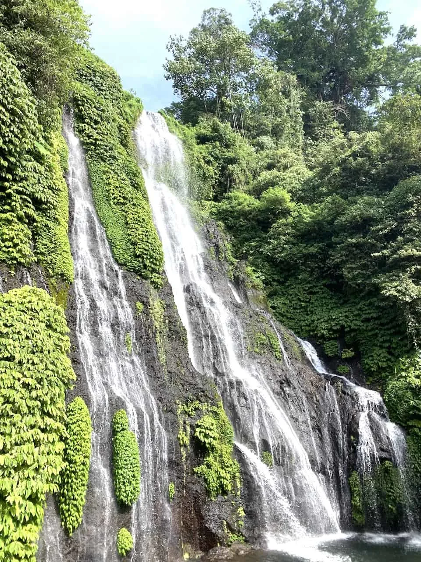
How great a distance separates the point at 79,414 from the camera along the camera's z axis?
8.10 meters

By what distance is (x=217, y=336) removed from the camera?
13.0 metres

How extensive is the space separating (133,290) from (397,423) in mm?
9173

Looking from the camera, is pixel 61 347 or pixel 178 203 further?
pixel 178 203

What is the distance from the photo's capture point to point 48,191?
11.8m

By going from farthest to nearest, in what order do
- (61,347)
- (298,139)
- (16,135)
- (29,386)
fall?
(298,139), (16,135), (61,347), (29,386)

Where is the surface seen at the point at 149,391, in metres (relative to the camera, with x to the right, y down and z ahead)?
(-1.59, 2.88, 9.77)

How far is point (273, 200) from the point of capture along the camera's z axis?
19.6 m

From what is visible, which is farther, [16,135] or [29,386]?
[16,135]

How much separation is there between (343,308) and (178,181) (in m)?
11.5

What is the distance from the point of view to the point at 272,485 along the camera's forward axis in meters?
9.66

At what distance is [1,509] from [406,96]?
2151 centimetres

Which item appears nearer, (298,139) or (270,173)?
(270,173)

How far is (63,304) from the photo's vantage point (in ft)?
33.2

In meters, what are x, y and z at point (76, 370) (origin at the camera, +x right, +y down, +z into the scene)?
(-3.20, 2.13, 8.97)

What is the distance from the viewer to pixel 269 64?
106 feet

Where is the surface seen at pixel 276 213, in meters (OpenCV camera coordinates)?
(3.53, -3.60, 20.12)

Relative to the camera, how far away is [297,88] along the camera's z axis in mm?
35156

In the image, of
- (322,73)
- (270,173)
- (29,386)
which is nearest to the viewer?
(29,386)

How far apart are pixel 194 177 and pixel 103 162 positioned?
7970mm

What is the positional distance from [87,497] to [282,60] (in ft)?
137

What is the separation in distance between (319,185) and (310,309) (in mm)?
8271

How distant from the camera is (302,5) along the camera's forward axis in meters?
37.3
